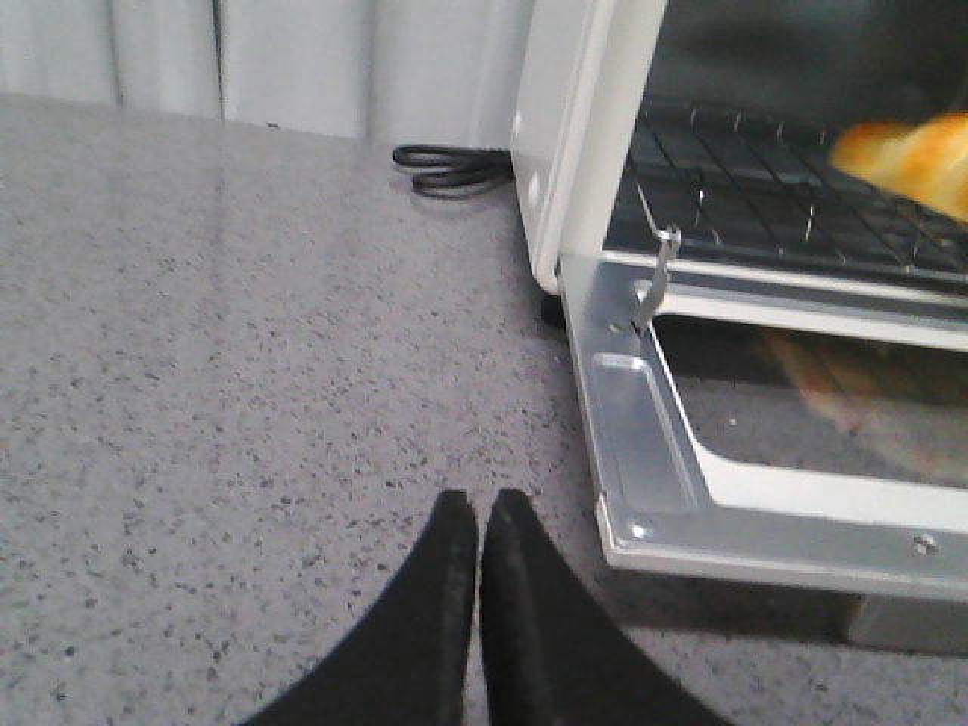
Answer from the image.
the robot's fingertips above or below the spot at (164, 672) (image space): Above
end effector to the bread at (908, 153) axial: 8.6 inches
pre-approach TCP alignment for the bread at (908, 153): Right 7.1 inches, then up 1.3 inches
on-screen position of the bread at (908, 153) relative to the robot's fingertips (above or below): Above
